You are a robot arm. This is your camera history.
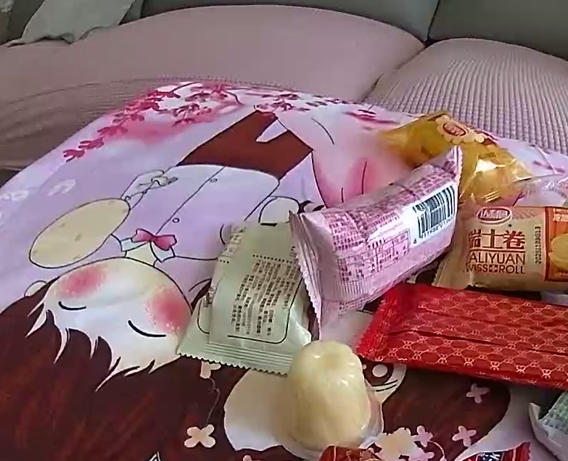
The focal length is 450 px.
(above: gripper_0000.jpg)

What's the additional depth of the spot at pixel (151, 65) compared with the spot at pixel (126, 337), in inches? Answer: 16.9 inches
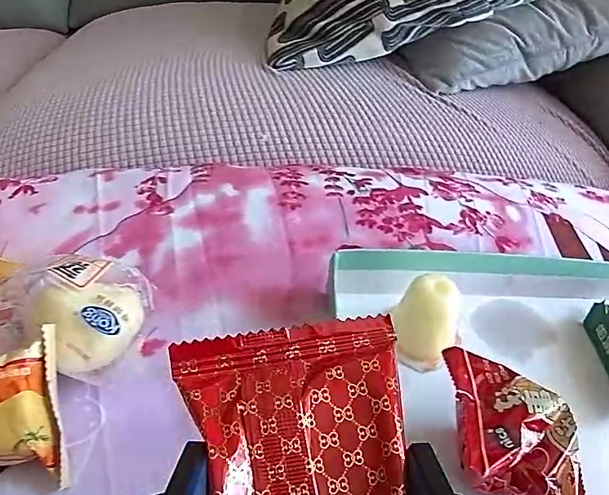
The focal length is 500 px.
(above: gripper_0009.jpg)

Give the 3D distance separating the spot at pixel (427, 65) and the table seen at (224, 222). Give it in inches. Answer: 12.8 inches
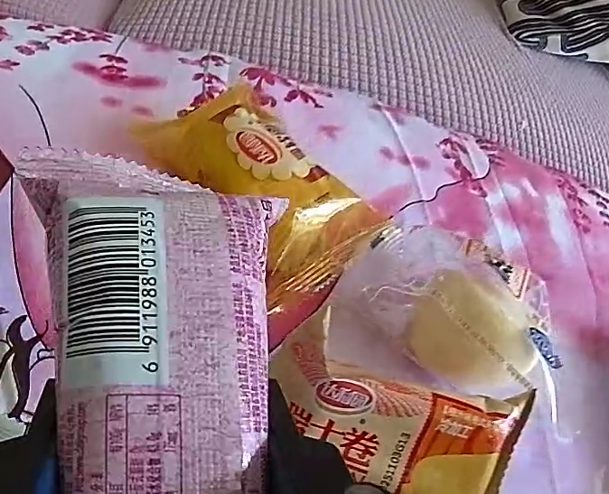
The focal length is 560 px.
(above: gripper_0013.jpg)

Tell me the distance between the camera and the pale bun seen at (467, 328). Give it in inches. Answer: 7.8 inches
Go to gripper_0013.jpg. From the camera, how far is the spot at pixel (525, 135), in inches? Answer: 16.1 inches
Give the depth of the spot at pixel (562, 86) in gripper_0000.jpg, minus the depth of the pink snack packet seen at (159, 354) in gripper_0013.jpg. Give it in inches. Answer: 17.2 inches
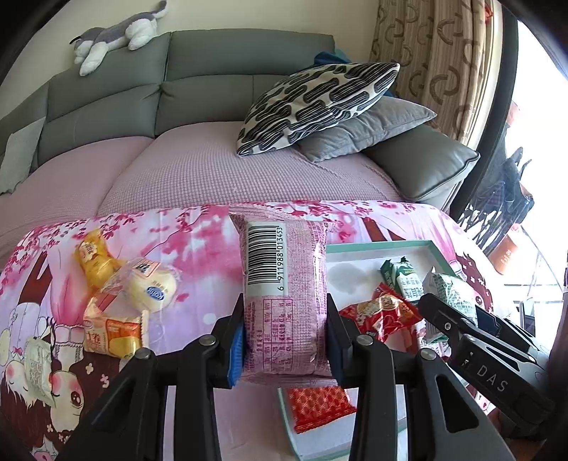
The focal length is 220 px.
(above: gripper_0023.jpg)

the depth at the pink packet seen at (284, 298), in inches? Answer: 3.7 inches
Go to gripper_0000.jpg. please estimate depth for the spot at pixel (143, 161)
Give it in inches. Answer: 12.8 inches
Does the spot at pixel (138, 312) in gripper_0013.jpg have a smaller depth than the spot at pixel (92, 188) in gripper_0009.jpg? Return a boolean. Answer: true
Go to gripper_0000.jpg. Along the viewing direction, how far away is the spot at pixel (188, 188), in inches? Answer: 11.3 inches
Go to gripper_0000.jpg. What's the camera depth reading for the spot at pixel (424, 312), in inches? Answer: 7.9 inches
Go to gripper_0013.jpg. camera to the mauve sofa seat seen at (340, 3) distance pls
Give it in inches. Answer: 16.9 inches
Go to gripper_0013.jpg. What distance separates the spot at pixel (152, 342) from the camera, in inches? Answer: 3.7 inches
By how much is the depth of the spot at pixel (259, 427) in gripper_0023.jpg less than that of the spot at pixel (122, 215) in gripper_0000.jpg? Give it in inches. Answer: 4.9 inches
